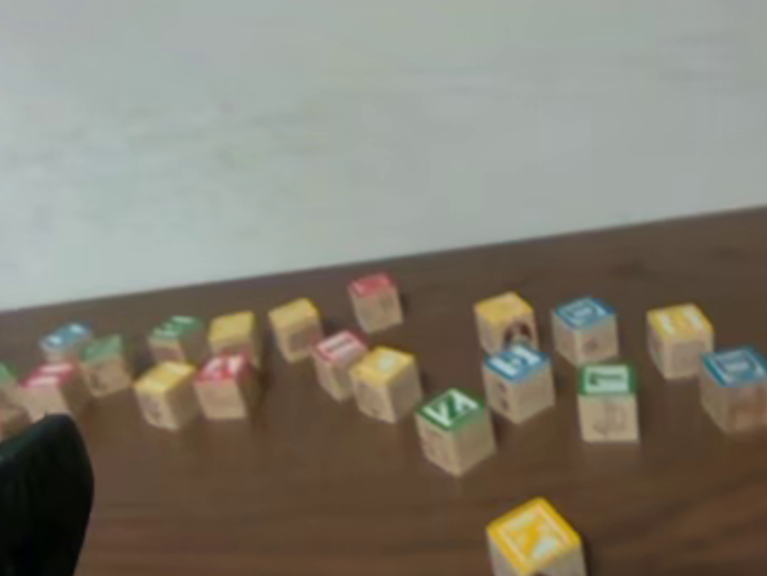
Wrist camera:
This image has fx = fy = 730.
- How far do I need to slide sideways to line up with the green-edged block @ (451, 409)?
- 0.4 centimetres right
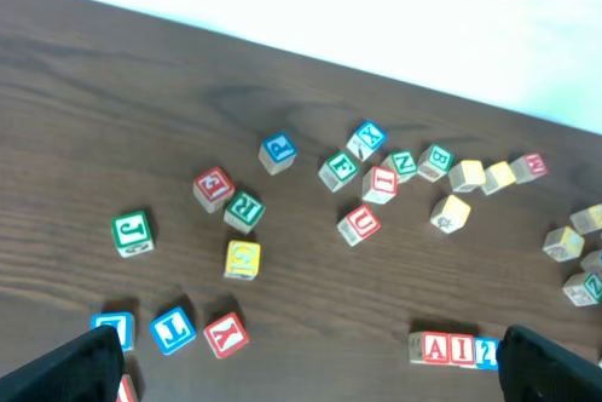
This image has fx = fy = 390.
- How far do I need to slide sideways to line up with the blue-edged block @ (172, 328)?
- 11.6 centimetres left
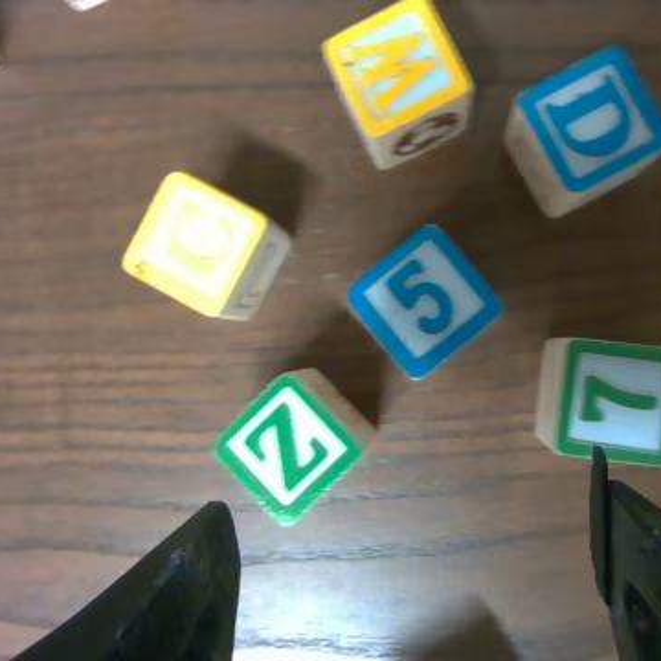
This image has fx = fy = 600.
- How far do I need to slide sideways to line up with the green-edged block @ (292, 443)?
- 2.8 centimetres left
